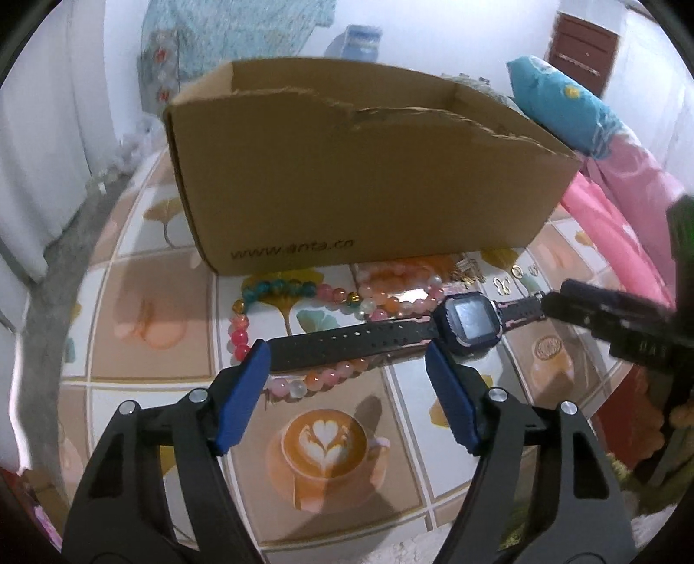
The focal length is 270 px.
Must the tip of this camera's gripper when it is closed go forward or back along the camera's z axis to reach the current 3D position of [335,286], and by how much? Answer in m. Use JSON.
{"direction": "forward", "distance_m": 0.040}

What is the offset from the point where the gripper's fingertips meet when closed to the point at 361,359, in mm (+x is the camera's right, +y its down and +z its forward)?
(7, 10, 12)

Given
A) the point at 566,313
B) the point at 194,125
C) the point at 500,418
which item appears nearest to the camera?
the point at 500,418

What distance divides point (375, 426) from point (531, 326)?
14.6cm

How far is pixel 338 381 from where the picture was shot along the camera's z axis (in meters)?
0.14

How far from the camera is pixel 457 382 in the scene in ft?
0.27

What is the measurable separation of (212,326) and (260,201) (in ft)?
0.25

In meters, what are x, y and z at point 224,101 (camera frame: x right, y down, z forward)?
(-0.052, -0.074, 0.085)

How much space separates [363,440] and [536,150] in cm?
21.3

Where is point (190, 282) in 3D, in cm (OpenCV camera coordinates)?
(-10.4, 0.3, 15.4)

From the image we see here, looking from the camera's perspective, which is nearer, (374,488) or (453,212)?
(374,488)

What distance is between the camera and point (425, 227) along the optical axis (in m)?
0.17

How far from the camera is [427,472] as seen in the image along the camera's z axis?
10.9cm

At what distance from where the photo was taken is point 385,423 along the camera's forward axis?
12.6 cm

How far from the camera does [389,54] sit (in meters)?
1.42

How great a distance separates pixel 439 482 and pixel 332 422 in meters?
0.07

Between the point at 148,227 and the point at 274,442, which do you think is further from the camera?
the point at 148,227

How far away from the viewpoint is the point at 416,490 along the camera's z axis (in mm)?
102

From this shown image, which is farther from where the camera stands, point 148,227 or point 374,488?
point 148,227

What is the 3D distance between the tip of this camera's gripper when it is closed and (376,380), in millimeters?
29

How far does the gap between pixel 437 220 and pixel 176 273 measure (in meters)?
0.18

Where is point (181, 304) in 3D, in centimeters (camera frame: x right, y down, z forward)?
(-10.5, 1.7, 14.4)

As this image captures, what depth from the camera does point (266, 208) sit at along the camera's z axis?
134mm

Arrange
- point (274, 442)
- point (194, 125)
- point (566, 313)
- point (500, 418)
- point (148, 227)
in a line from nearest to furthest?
point (500, 418) < point (194, 125) < point (274, 442) < point (566, 313) < point (148, 227)

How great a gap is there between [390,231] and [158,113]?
199.5 centimetres

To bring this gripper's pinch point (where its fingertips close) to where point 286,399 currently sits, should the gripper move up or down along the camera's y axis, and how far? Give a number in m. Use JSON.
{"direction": "down", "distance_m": 0.028}

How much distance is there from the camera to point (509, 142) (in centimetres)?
12.9
